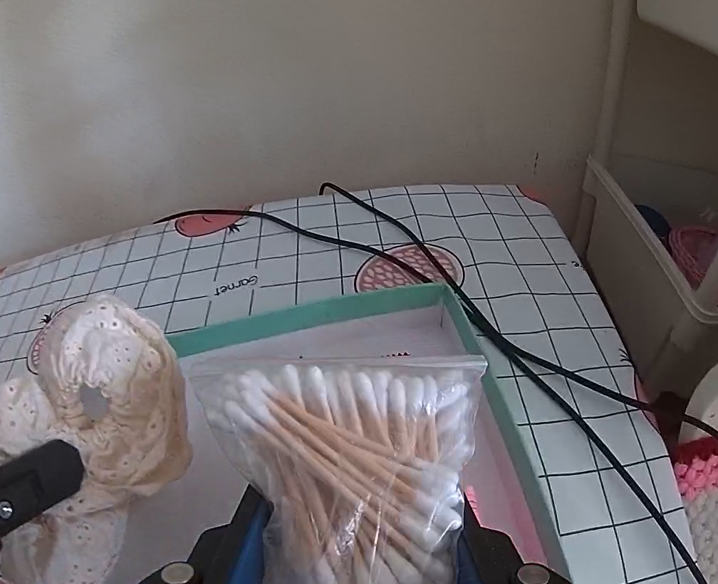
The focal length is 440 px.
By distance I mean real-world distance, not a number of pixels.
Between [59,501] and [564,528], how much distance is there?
0.198m

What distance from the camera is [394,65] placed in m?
0.349

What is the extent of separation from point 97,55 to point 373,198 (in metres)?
0.291

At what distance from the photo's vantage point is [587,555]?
146 mm

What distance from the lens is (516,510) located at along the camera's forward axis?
160 mm

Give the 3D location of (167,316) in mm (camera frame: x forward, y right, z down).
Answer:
(274, -128, 13)

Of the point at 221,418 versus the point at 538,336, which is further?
the point at 538,336

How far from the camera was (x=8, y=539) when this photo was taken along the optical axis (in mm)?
89

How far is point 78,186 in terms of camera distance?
395mm

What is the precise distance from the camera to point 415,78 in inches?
14.03

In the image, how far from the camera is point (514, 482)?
163mm

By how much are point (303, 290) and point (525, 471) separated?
0.174 metres

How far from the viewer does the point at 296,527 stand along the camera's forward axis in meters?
0.089

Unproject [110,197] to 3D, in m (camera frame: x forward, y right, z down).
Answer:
(0.409, -0.261, -0.112)

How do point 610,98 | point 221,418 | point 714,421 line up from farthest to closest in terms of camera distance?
point 610,98, point 714,421, point 221,418

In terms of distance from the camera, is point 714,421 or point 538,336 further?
point 538,336

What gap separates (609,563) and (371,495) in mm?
137

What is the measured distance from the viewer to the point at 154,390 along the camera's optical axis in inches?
5.41

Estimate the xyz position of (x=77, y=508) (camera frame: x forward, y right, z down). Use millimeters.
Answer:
(106, -91, 64)

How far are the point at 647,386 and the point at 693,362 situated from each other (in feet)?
0.197

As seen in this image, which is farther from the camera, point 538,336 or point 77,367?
point 538,336

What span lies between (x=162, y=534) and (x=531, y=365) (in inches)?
8.13

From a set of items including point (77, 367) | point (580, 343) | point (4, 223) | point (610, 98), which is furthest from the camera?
point (4, 223)
